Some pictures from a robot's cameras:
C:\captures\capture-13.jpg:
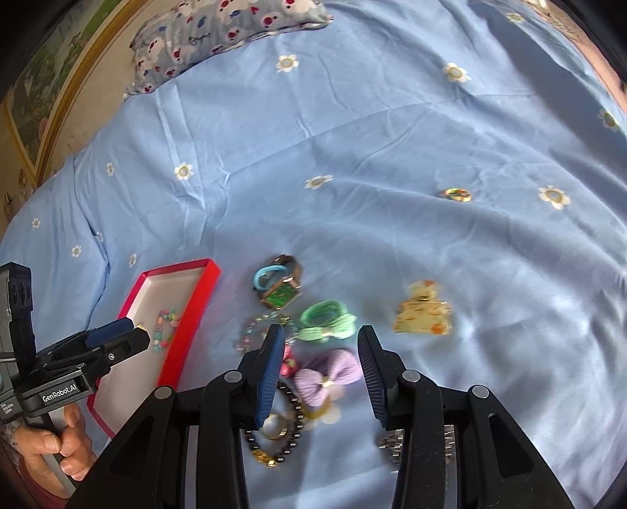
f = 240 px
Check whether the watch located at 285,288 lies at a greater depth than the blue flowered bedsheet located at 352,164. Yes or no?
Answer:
No
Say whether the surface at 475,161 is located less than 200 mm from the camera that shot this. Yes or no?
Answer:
No
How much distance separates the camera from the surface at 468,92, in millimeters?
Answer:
Approximately 264 mm
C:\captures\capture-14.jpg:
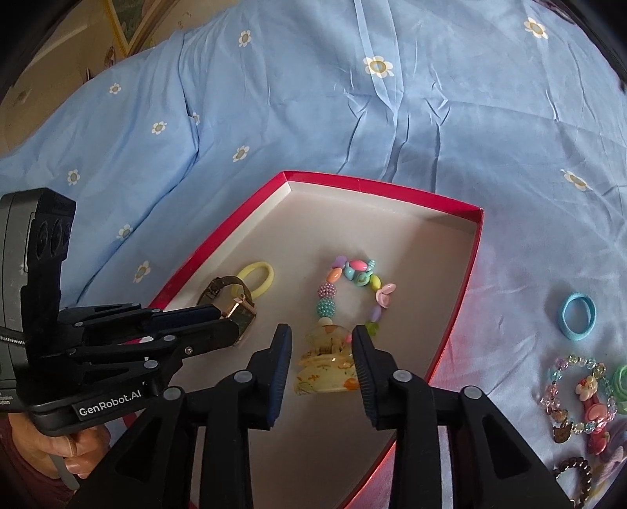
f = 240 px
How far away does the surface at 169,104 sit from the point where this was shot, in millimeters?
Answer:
Approximately 489 mm
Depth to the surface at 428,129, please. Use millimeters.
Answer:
Approximately 276 mm
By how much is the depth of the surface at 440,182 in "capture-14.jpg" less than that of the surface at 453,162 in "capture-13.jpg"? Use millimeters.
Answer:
50 mm
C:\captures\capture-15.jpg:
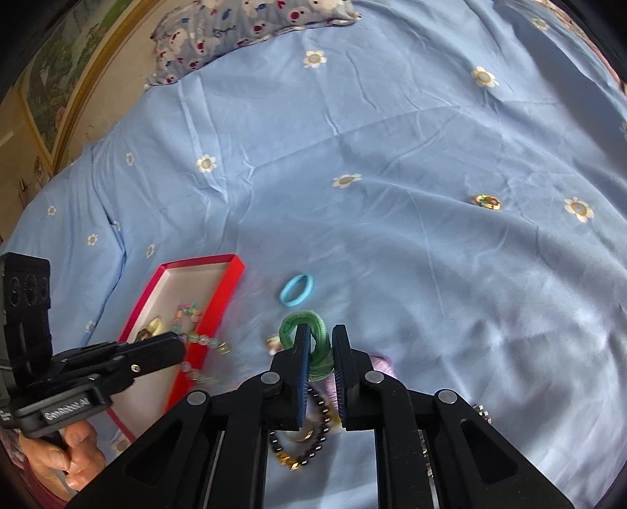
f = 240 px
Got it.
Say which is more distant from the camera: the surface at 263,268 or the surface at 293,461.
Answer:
The surface at 263,268
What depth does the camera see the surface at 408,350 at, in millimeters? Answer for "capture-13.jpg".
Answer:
Approximately 155 mm
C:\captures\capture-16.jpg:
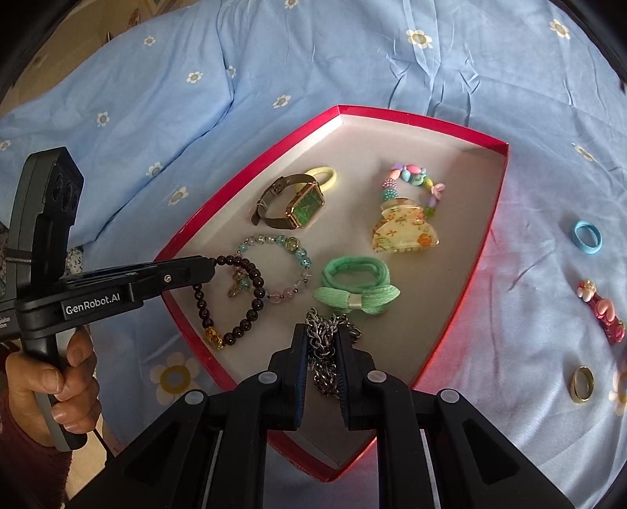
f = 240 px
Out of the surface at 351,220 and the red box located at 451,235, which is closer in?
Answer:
The red box located at 451,235
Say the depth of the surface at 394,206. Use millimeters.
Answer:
Approximately 143 mm
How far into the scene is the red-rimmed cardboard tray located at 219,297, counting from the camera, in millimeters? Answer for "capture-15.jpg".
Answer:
Approximately 276 mm
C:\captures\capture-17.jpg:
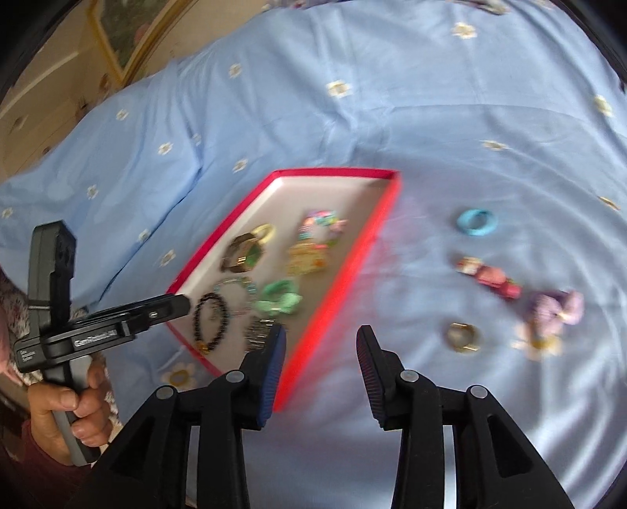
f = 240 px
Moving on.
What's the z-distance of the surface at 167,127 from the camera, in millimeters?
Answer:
Approximately 617 mm
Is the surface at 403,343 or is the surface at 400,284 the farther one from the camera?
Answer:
The surface at 400,284
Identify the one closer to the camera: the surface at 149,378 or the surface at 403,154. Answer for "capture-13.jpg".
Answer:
The surface at 149,378
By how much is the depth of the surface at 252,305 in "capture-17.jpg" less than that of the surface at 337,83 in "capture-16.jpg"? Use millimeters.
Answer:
132 mm
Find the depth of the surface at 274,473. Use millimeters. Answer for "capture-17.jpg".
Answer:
Approximately 118 mm
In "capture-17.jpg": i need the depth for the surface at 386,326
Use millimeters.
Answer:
Approximately 173 mm
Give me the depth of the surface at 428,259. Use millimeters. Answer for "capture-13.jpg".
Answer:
Approximately 184 mm
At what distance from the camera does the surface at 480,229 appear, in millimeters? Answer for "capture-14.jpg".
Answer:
Approximately 135 mm
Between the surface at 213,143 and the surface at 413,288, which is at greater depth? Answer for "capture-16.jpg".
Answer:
The surface at 213,143
